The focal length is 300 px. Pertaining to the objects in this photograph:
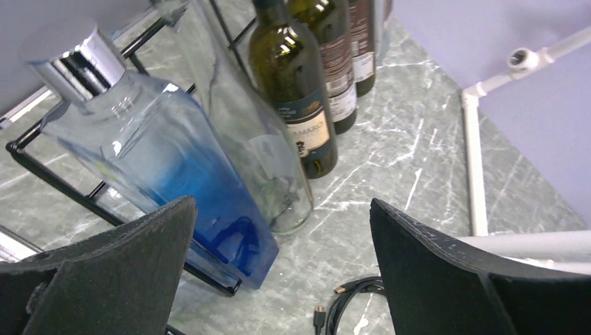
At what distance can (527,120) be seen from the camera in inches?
27.14

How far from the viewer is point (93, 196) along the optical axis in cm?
33.3

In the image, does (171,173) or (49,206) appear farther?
(49,206)

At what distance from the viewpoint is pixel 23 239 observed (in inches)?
11.83

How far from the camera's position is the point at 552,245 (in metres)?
0.32

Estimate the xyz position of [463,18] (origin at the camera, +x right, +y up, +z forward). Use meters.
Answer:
(0.338, 0.303, 0.598)

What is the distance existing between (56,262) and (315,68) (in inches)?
11.02

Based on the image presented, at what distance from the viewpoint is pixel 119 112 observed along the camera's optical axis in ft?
0.48

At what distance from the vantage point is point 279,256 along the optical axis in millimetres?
415

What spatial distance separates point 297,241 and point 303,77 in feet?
0.77

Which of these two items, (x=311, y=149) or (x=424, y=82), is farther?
(x=424, y=82)

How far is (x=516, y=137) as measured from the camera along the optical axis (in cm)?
73.8

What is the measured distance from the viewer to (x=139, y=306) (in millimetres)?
96

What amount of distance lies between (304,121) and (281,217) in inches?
4.71

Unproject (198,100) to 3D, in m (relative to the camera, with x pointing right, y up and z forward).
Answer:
(-0.075, 0.054, 0.235)

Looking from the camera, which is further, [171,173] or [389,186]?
[389,186]

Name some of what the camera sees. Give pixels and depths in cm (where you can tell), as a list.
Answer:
- clear bottle (244,132)
- black wire wine rack (63,183)
- silver cap (85,68): 12.6 cm

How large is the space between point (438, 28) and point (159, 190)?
674 mm
